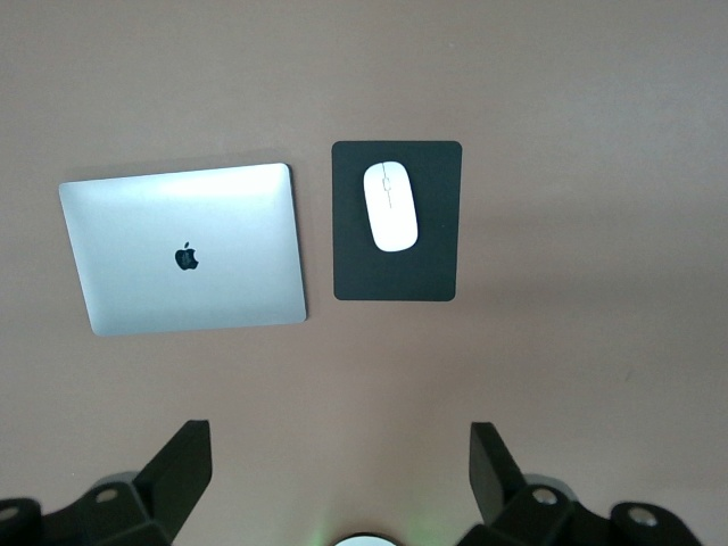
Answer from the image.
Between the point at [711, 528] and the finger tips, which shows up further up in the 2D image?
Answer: the finger tips
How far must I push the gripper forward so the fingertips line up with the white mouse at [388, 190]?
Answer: 38.7 centimetres
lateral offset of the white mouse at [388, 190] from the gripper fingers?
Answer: right: 3.5 centimetres
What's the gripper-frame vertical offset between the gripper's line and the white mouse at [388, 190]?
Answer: up: 13.5 centimetres
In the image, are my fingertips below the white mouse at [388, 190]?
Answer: yes
